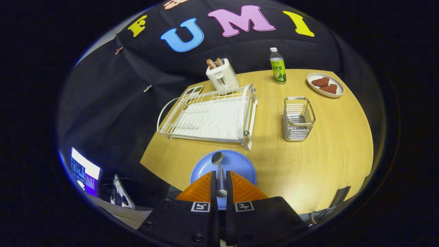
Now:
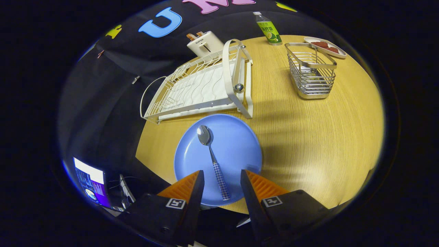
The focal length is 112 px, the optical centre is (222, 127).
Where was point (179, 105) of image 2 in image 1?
[194, 130]
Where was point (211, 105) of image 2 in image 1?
[223, 139]
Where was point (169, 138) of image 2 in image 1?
[182, 154]
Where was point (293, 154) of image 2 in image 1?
[272, 178]
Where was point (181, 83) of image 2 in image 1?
[195, 106]
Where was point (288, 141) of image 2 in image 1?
[271, 168]
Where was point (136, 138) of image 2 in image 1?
[139, 144]
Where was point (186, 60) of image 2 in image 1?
[198, 80]
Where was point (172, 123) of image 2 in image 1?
[185, 142]
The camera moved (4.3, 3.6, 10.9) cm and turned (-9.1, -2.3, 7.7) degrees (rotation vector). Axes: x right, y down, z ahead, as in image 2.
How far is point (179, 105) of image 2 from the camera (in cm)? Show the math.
In image 1: (194, 130)
Lens distortion: too large to triangulate
Depth ≈ 39.6 cm
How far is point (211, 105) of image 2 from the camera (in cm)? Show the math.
In image 1: (223, 139)
Lens distortion: too large to triangulate
Depth ≈ 20.4 cm
